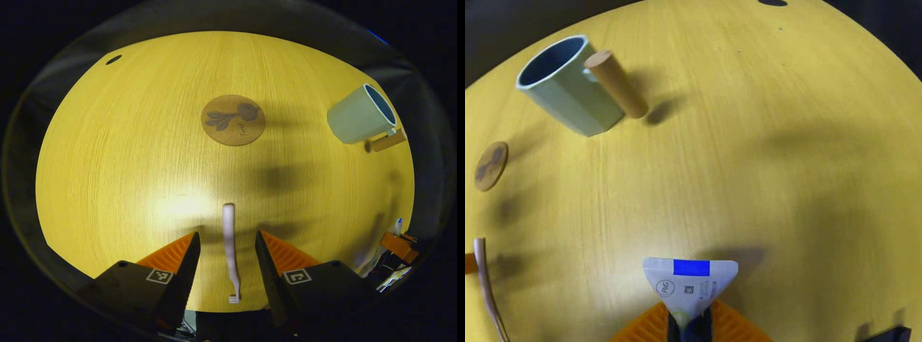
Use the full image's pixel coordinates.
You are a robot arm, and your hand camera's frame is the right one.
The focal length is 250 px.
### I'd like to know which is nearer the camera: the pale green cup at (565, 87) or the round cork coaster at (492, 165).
The pale green cup is nearer.

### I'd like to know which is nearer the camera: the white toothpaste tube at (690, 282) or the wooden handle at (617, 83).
The white toothpaste tube is nearer.

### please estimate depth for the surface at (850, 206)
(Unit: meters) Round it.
0.17 meters or so.

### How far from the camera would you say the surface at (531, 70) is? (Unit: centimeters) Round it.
It's 18 centimeters away.

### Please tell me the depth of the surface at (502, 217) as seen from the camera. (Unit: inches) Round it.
Maybe 9 inches.

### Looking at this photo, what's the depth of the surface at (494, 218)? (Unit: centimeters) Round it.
It's roughly 23 centimeters from the lens.

